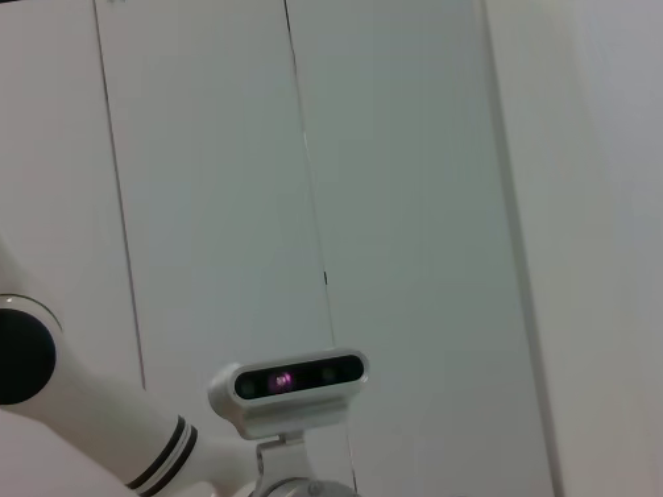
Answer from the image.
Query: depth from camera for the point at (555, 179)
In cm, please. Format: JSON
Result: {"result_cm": 123.4}
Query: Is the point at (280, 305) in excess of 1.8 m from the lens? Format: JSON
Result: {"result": false}
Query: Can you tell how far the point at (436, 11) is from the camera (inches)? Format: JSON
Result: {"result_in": 59.1}
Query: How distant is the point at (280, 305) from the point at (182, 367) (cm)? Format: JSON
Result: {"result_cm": 20.2}
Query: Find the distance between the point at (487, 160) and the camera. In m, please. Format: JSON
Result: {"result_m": 1.460}
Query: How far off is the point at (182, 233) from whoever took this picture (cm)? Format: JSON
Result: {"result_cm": 146.3}
